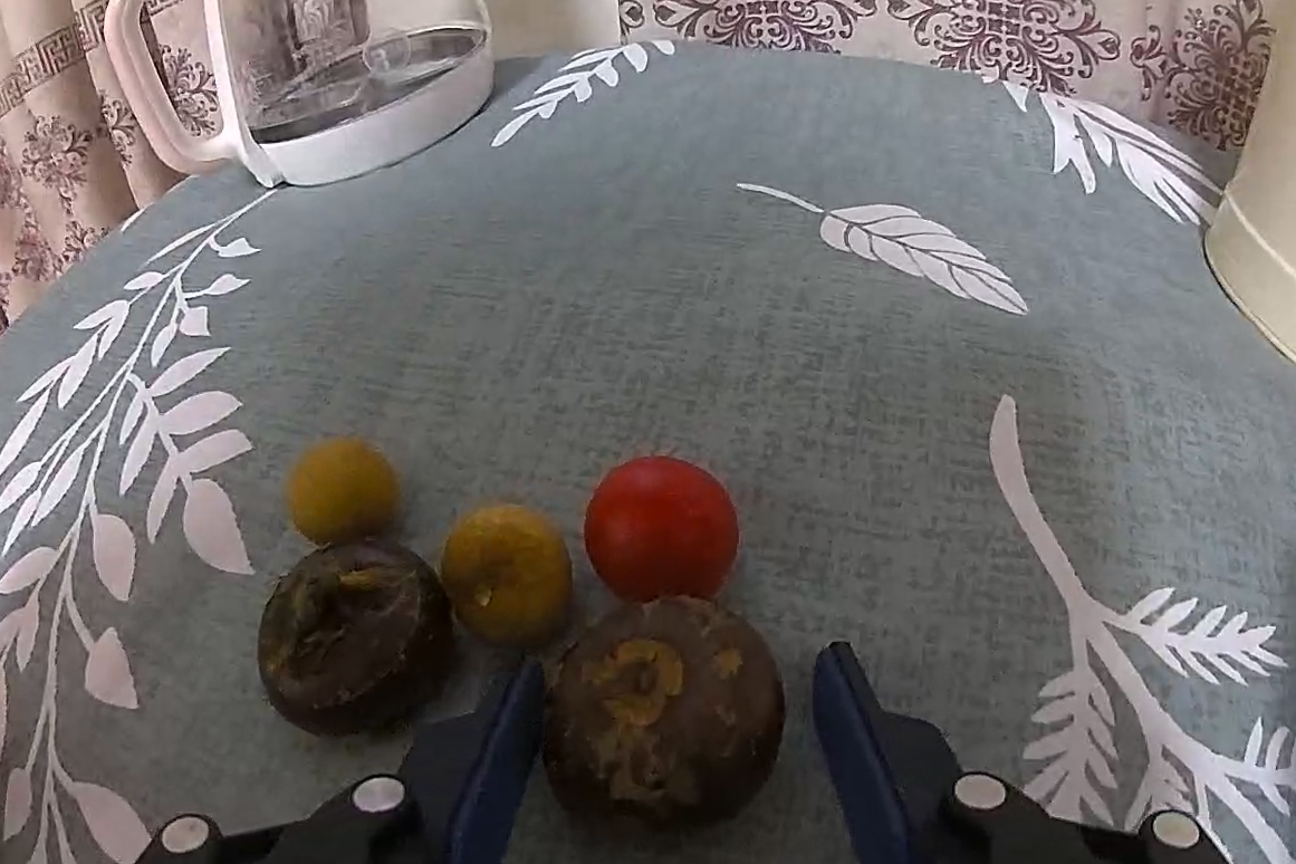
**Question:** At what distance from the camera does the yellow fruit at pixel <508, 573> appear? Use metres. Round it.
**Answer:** 0.12 m

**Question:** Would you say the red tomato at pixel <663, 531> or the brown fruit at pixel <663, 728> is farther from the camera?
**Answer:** the red tomato

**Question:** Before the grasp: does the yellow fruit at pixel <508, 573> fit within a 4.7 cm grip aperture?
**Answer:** yes

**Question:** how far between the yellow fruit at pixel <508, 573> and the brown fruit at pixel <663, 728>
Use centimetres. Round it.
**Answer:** 4 cm

